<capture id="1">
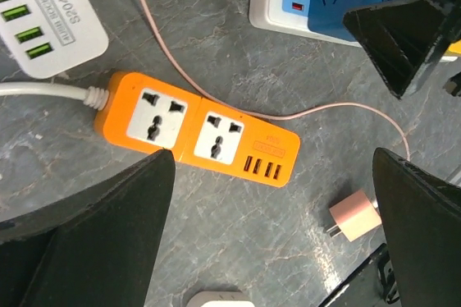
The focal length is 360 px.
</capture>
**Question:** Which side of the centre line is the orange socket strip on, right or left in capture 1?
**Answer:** Left.

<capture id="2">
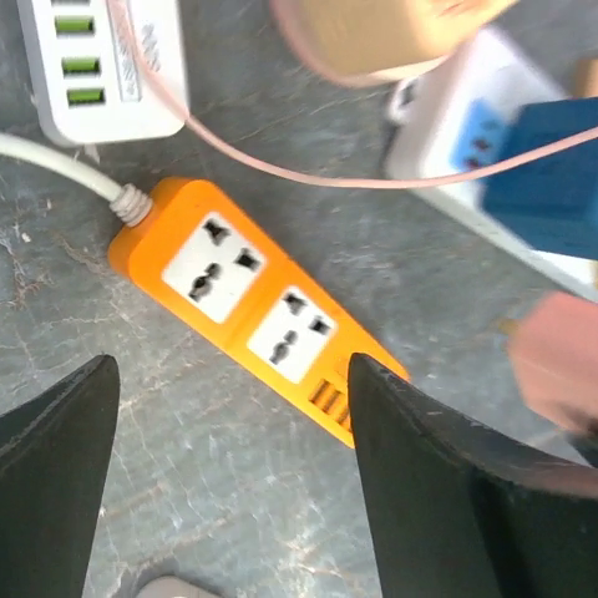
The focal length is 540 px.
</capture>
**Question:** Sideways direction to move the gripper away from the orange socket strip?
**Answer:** Right.

